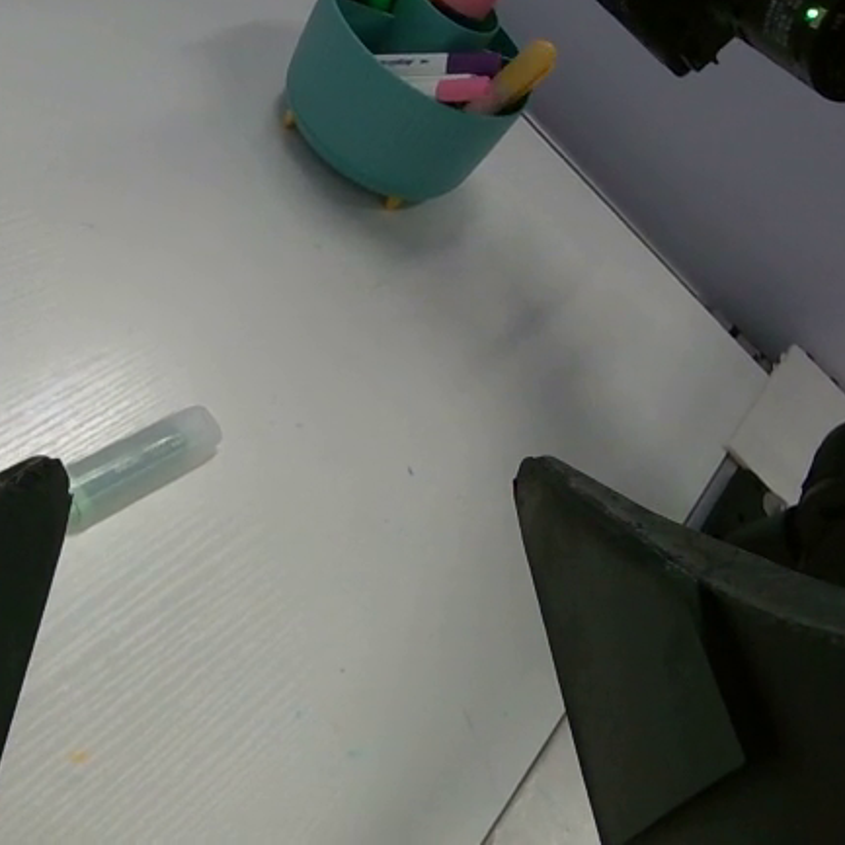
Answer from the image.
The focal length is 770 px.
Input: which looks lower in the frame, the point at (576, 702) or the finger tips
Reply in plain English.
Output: The point at (576, 702) is lower in the frame.
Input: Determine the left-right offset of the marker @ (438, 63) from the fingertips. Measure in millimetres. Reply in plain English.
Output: The arm's lateral step to align the jaws with the marker @ (438, 63) is 76 millimetres right.
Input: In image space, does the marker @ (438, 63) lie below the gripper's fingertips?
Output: No.
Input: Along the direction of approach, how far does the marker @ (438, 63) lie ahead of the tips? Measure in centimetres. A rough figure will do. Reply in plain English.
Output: Depth-wise, along the approach, the marker @ (438, 63) lies in front of the fingers by 35 centimetres.
